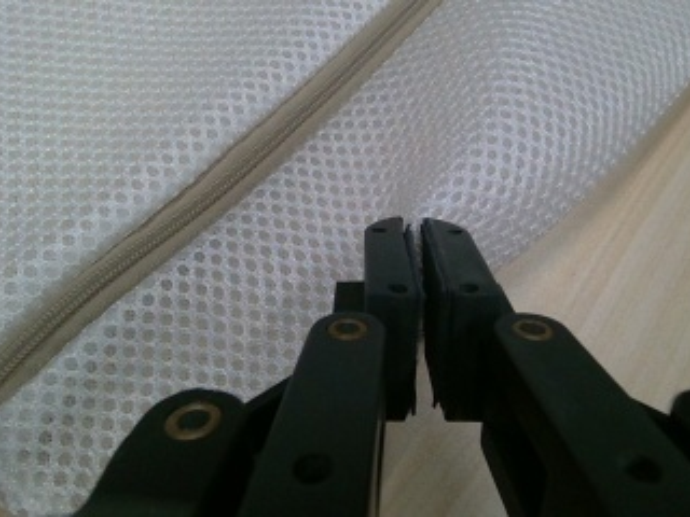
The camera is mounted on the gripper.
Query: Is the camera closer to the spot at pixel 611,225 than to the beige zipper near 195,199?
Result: no
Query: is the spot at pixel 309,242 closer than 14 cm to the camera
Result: yes
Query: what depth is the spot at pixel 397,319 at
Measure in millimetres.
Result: around 79 mm
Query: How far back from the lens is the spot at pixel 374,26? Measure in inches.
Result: around 5.0 in
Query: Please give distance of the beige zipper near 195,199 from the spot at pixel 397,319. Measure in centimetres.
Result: around 5.4 cm
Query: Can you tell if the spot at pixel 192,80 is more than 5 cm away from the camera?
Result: yes
